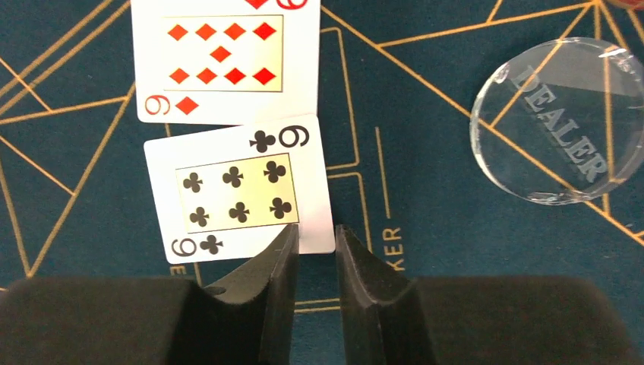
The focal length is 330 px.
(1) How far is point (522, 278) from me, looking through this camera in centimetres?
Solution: 3.5 cm
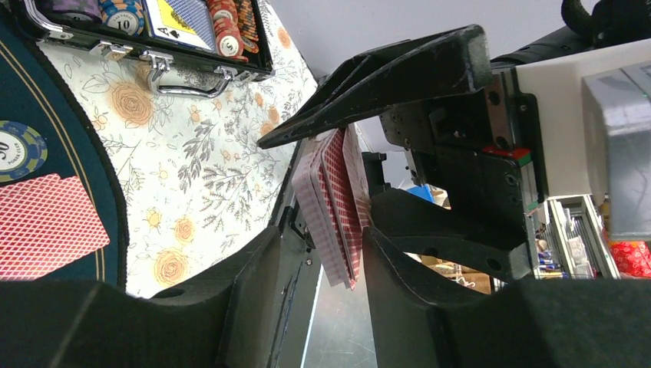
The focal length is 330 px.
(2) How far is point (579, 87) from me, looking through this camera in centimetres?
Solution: 11.5 cm
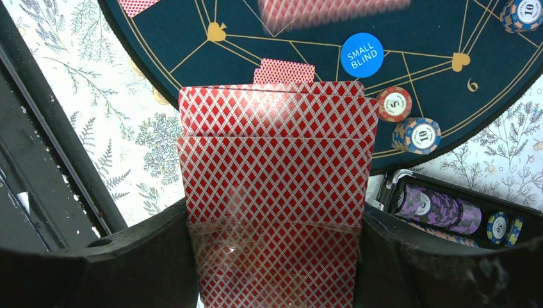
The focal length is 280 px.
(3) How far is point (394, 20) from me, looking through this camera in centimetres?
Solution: 32.0 cm
